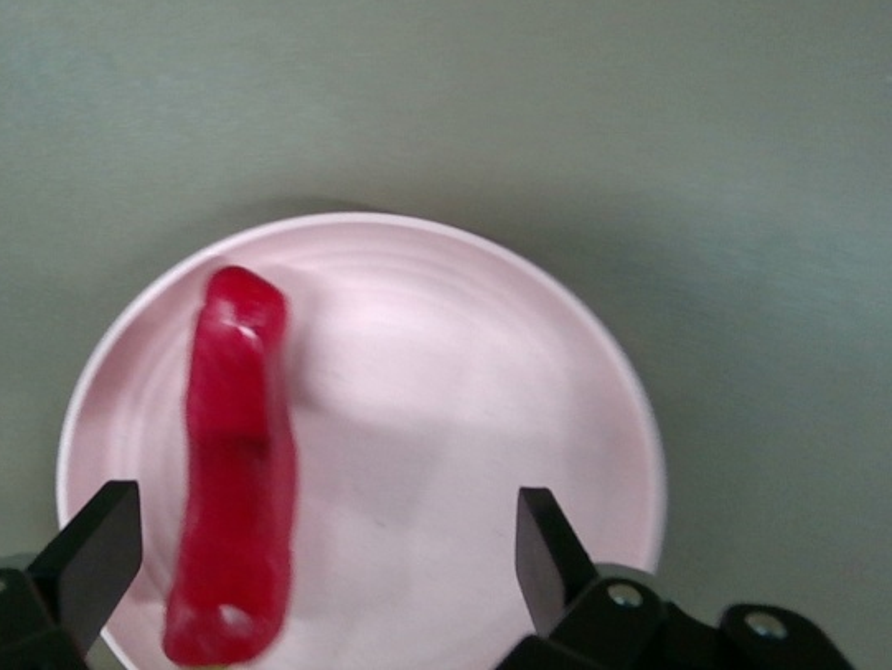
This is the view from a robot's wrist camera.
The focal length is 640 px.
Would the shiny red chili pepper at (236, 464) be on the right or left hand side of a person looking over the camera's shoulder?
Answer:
left
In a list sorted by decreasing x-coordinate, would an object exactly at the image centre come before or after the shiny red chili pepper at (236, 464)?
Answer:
before
